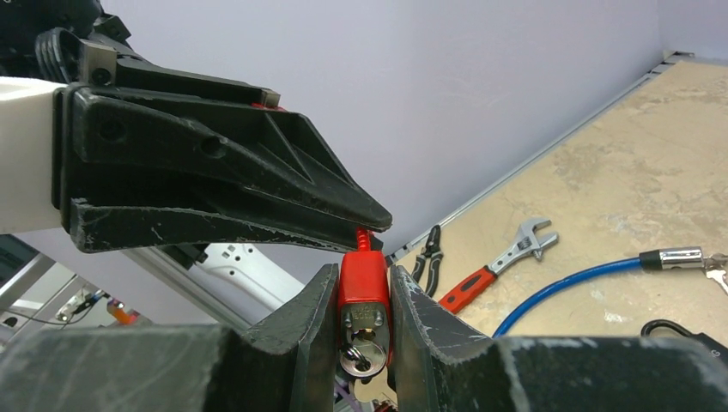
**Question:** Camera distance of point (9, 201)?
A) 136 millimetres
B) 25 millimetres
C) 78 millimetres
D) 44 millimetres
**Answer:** A

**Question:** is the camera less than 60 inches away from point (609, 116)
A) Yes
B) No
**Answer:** A

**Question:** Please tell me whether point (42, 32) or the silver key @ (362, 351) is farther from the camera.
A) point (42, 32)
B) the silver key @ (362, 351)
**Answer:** A

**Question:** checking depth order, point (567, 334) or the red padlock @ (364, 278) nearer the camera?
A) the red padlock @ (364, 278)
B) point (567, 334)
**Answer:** A

